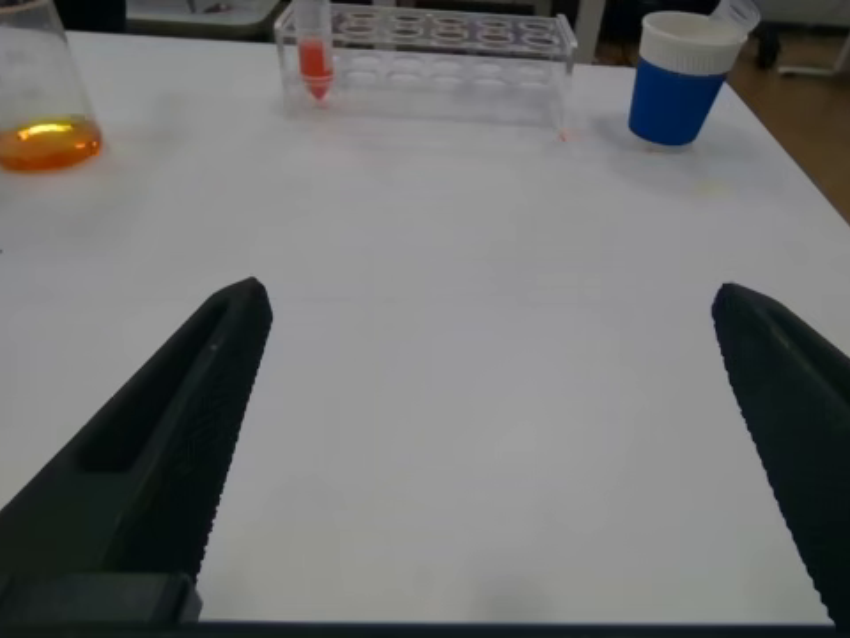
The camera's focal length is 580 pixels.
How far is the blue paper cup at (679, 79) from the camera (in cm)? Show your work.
True size ≈ 6.4 cm
Edge pixels: (637, 73), (719, 86)
Size in pixels = √((719 - 637)² + (86 - 73)²) = 83 px
Distance from the camera = focal length · true size / size in pixels = 580 · 6.4 / 83 = 44.7 cm
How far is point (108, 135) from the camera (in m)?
0.460
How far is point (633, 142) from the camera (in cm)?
50.1
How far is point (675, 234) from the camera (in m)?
0.405
